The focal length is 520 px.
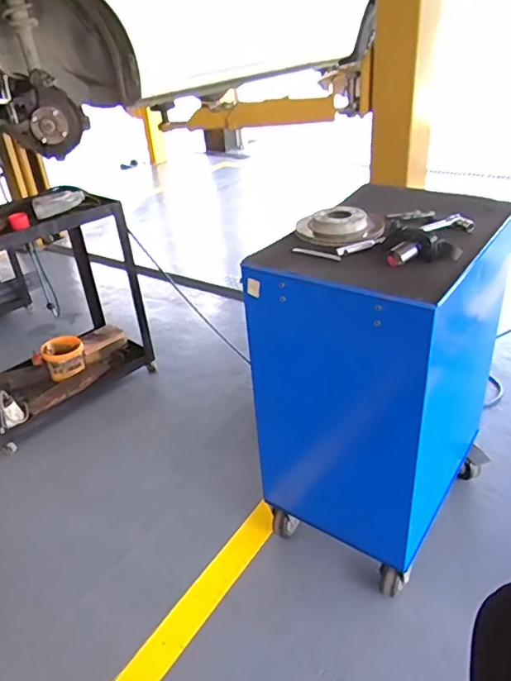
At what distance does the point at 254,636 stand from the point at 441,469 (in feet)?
2.538

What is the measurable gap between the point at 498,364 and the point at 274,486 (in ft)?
4.610

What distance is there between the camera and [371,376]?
1.191 m

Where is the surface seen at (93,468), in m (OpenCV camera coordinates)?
(-0.646, 0.508, 2.064)

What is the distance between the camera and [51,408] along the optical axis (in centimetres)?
226.0

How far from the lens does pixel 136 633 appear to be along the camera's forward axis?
5.269ft

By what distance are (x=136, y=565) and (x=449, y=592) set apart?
3.358 ft

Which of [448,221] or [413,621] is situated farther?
[413,621]

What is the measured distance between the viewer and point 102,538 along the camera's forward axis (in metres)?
1.864

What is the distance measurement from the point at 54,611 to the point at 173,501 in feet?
1.668

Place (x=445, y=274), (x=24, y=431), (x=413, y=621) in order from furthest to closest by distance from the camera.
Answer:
1. (x=24, y=431)
2. (x=413, y=621)
3. (x=445, y=274)

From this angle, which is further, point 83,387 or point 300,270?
point 83,387

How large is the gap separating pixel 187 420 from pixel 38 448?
2.046ft

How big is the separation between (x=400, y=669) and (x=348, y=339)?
0.878m

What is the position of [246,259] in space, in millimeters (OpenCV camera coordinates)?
(-20, -186, 1195)

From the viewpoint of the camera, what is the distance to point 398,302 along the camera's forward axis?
1.004 metres

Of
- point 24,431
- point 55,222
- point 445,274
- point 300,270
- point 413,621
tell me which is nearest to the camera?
point 445,274

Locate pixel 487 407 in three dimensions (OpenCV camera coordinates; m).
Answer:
(0.940, 0.270, 2.104)

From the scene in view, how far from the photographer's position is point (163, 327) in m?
2.926

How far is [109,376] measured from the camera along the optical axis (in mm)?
2473

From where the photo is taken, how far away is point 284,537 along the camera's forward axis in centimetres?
167.1

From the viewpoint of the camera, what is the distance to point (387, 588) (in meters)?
1.475
